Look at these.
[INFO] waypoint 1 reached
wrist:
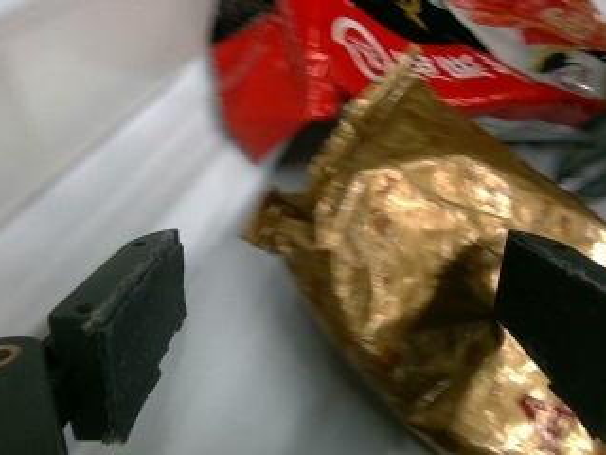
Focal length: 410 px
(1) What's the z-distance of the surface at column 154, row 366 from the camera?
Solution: Roughly 75 millimetres from the viewpoint.
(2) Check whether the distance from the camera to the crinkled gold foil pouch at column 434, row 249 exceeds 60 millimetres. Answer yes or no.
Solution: yes
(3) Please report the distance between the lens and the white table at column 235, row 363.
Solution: 102 millimetres or so.
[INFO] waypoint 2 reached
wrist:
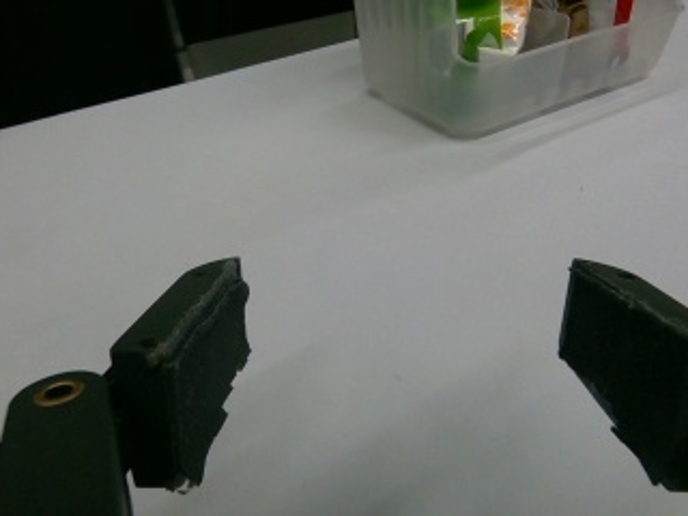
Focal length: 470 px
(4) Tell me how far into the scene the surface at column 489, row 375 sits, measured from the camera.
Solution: Somewhere near 168 millimetres.
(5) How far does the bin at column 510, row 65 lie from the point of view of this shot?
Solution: 275 millimetres or so.
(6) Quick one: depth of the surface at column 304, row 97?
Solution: It's about 380 millimetres away.
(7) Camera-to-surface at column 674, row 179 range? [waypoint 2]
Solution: 256 millimetres, roughly.
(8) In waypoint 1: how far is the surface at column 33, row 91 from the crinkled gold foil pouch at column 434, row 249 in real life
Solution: 90 millimetres
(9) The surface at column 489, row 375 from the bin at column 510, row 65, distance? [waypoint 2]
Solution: Somewhere around 196 millimetres.
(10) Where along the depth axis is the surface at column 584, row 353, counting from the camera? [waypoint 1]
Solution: Depth: 68 millimetres.
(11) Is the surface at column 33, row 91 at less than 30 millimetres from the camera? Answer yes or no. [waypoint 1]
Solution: no
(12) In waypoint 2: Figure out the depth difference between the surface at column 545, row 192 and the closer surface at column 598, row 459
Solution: Depth difference is 113 millimetres.
